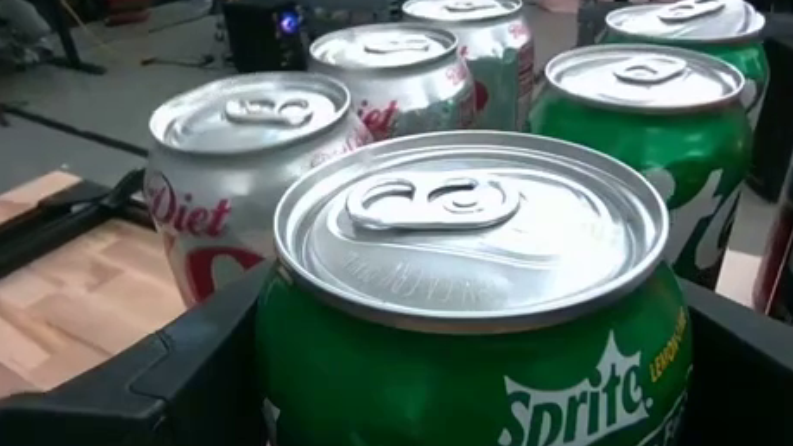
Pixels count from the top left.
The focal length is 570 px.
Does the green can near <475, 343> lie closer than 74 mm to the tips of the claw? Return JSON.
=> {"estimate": true}
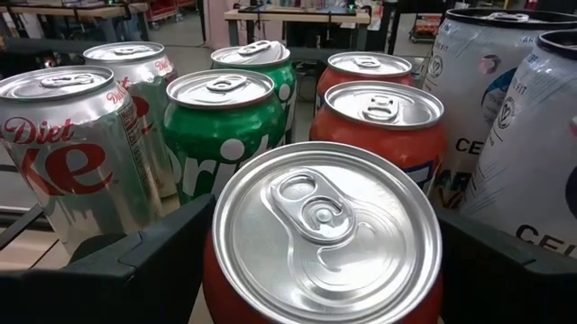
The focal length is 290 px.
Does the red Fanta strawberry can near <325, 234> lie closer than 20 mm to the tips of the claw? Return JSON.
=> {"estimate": false}
